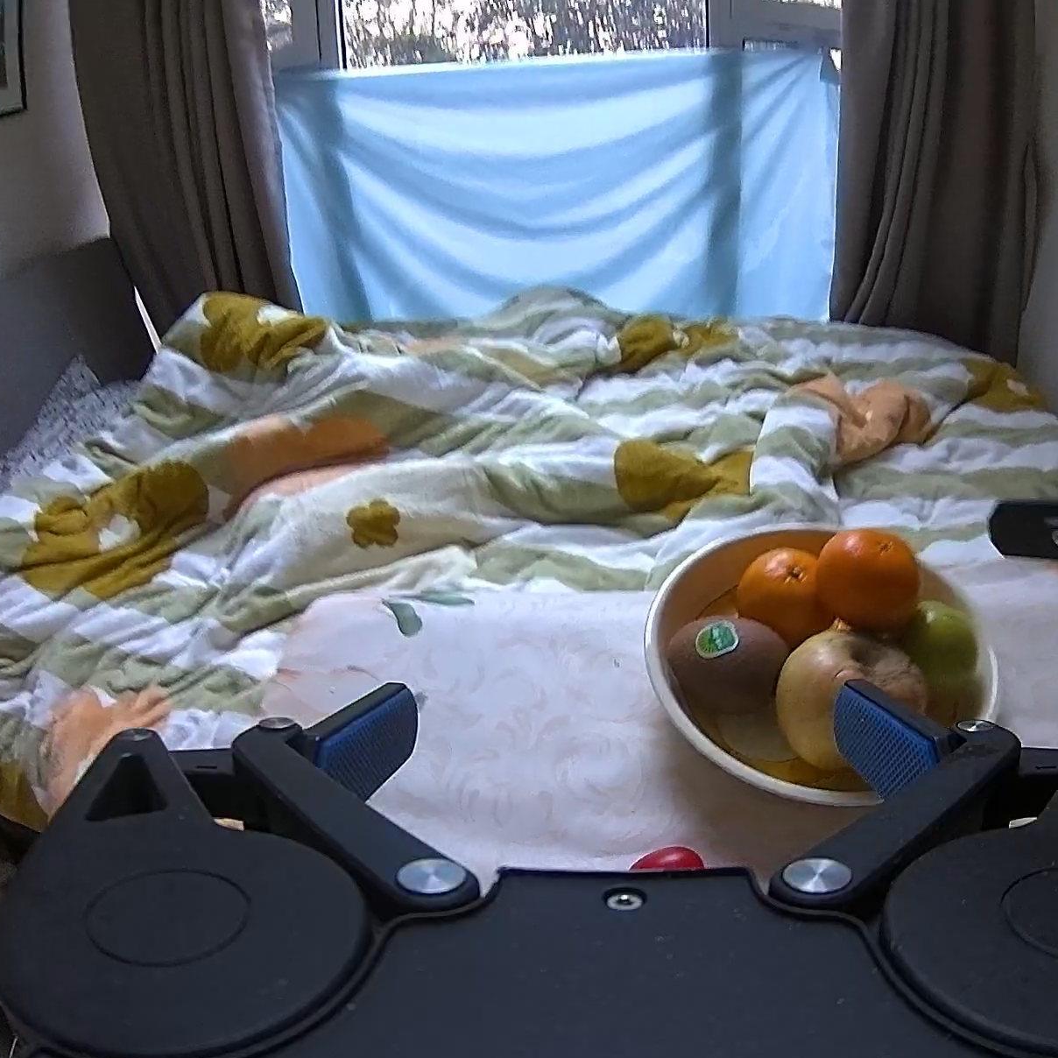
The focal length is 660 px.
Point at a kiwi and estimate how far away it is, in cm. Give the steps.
Pixel: (722, 661)
Endpoints: (707, 708), (738, 618)
Apparent size = sqrt((738 - 707)^2 + (708 - 618)^2) = 95 px
Actual size ≈ 4.8 cm
Depth = focal length * actual size / apparent size = 660 * 4.8 / 95 = 33.3 cm
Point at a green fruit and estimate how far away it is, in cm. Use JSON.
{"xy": [941, 641], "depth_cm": 30.1}
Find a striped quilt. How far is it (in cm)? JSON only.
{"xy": [562, 440], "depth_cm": 84.2}
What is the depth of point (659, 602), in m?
0.355
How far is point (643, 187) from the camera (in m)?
1.320
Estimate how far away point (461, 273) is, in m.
1.420
